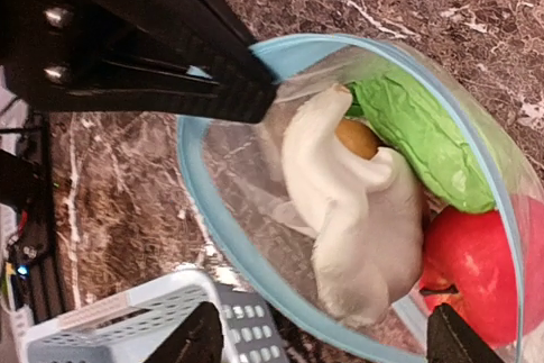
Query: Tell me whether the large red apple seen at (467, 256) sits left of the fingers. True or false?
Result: false
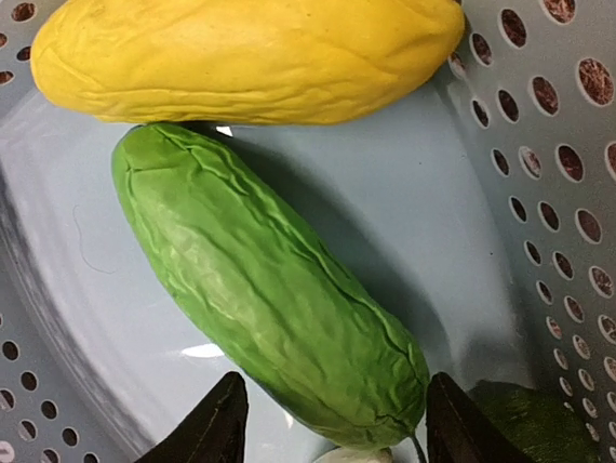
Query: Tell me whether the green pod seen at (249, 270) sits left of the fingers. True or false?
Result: true
